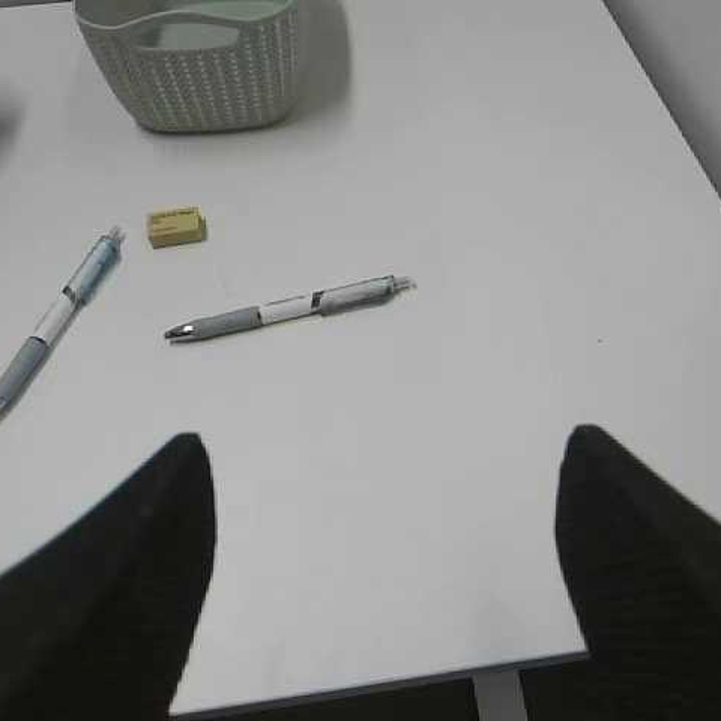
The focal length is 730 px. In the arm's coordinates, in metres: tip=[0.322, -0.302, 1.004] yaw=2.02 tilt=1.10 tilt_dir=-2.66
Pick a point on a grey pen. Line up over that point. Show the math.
Grey pen: pixel (374, 292)
Spot straight below the gripper: below the picture
Error right in the picture ≈ -0.014 m
Error up in the picture ≈ 0.231 m
Picture right, in the arm's axes = (cos(yaw), sin(yaw)) = (cos(2.02), sin(2.02)) = (-0.434, 0.901)
Picture up, in the arm's axes = (-sin(yaw), cos(yaw)) = (-0.901, -0.434)
Move = error right × picture right + error up × picture up = -0.014 × (-0.434, 0.901) + 0.231 × (-0.901, -0.434) = (-0.202, -0.113) m
Goal = tip + move = (0.322, -0.302) + (-0.202, -0.113) = (0.120, -0.415) m
Distance to move = √((-0.202)² + (-0.113)²) = 0.231 m
Already lined up (within 0.02 m)? 0.231 ≥ 0.02, so no
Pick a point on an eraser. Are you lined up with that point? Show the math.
Eraser: pixel (177, 226)
Spot straight below the gripper: below the picture
Error right in the picture ≈ -0.137 m
Error up in the picture ≈ 0.286 m
Picture right, in the arm's axes = (cos(yaw), sin(yaw)) = (cos(2.02), sin(2.02)) = (-0.434, 0.901)
Picture up, in the arm's axes = (-sin(yaw), cos(yaw)) = (-0.901, -0.434)
Move = error right × picture right + error up × picture up = -0.137 × (-0.434, 0.901) + 0.286 × (-0.901, -0.434) = (-0.198, -0.248) m
Goal = tip + move = (0.322, -0.302) + (-0.198, -0.248) = (0.124, -0.550) m
Distance to move = √((-0.198)² + (-0.248)²) = 0.317 m
Lined up (within 0.02 m)? 0.317 ≥ 0.02, so no
